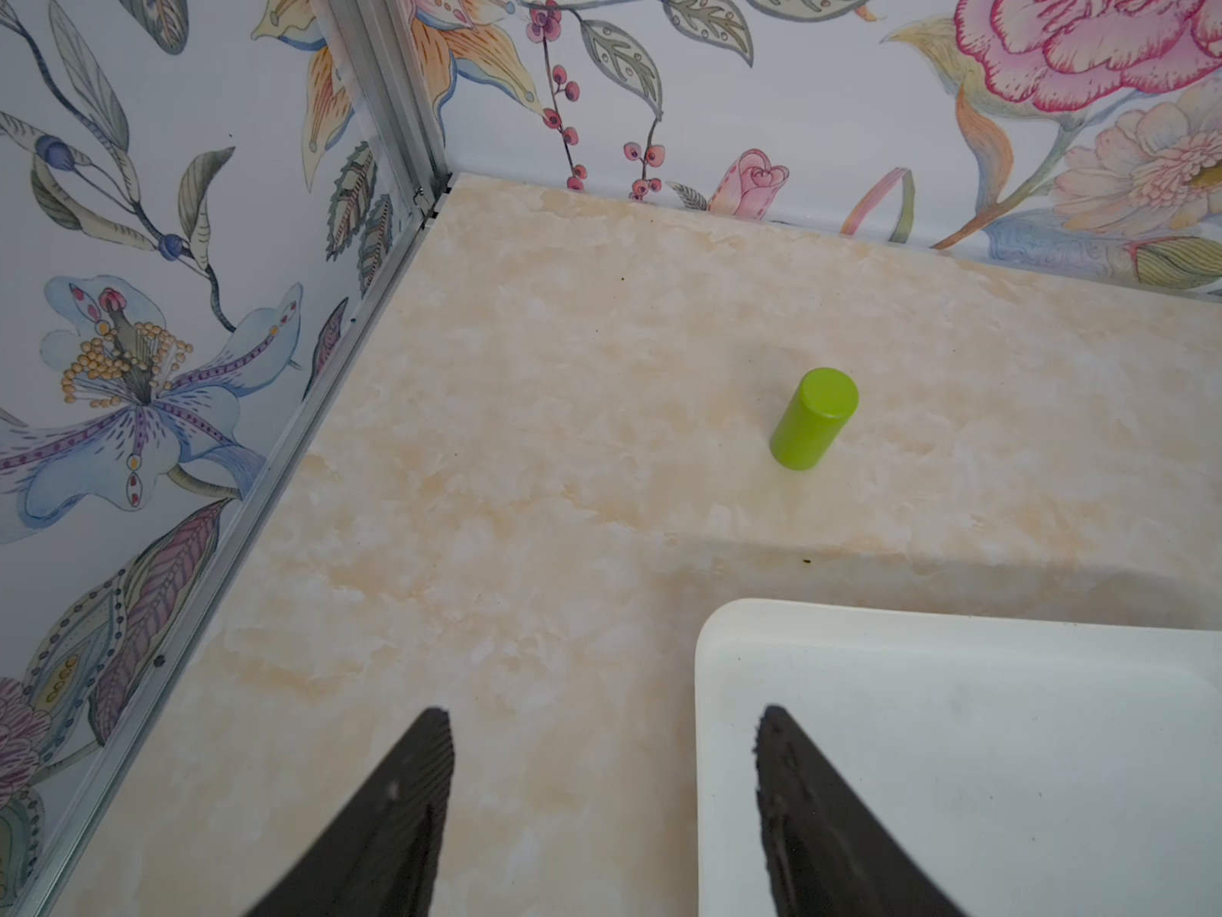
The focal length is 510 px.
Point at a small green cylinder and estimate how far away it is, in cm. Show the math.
Location: (824, 403)
Edge pixels: (779, 462), (844, 373)
Size in the image = sqrt((844 - 779)**2 + (462 - 373)**2) = 110 px
Actual size ~ 6.0 cm
Depth = focal length * actual size / size in the image = 510 * 6.0 / 110 = 27.8 cm
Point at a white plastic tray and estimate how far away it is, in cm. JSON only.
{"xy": [1089, 769], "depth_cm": 23.5}
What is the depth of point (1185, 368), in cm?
33.5
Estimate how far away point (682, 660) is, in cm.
25.8
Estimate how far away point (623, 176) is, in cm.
42.8
